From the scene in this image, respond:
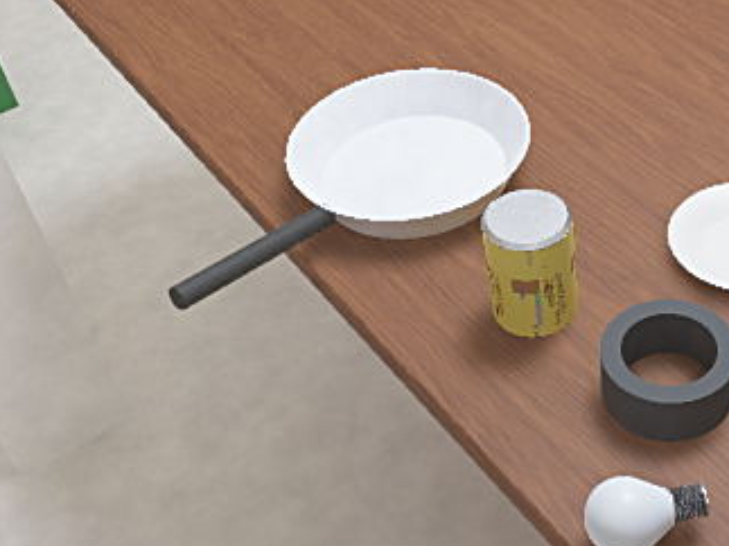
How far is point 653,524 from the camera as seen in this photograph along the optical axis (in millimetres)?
749

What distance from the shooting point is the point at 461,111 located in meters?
1.175

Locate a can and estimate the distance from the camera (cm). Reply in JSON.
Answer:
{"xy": [531, 262], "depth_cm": 88.0}

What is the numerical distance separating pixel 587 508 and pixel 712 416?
13.8cm

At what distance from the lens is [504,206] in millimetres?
907

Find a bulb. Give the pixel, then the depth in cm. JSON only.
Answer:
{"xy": [639, 513], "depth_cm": 74.6}

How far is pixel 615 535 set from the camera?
0.748 meters

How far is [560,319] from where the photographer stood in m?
0.933

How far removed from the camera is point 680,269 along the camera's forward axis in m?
0.973

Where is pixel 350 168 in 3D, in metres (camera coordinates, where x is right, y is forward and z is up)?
(-0.012, 1.148, 0.107)

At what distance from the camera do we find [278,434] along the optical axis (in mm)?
2067

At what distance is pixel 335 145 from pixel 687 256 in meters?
0.395

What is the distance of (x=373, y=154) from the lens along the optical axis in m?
1.158

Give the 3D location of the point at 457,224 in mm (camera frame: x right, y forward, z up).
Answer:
(89, 1056, 46)
